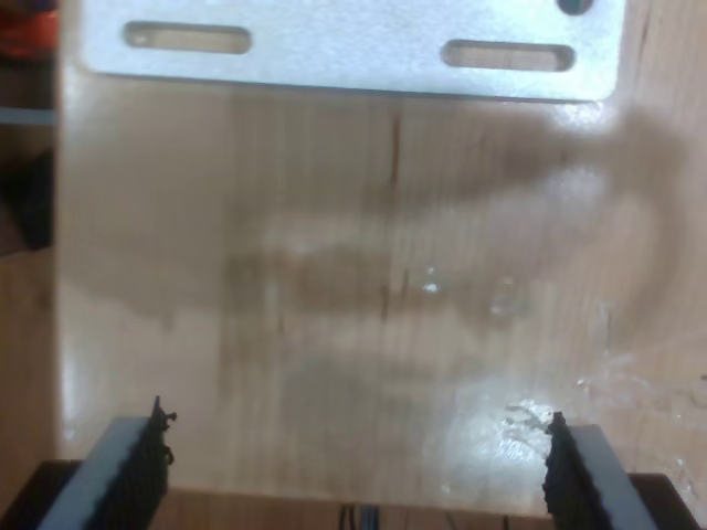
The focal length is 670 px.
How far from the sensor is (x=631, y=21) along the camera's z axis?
158 mm

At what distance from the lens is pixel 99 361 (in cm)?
18.0

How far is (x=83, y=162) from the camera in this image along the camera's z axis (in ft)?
0.55

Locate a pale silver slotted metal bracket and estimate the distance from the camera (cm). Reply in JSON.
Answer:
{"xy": [341, 44], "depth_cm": 15.7}

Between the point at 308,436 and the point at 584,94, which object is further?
the point at 308,436

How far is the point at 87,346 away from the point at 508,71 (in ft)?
0.42

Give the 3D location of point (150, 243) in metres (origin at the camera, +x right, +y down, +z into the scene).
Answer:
(-0.054, -0.005, 0.173)

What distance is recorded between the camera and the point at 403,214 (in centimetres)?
17.0

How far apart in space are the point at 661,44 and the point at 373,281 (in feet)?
0.29

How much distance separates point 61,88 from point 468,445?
13.8cm

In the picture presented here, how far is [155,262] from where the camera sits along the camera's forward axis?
17.4 cm

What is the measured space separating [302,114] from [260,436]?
0.286 feet

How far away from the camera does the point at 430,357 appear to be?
0.585 feet

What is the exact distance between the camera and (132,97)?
0.16 metres

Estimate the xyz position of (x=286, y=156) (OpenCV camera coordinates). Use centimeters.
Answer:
(-1.9, -2.6, 16.7)

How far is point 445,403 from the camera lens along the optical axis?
0.18 metres

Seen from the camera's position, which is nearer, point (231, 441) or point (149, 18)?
point (149, 18)

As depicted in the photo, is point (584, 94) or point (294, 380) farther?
point (294, 380)
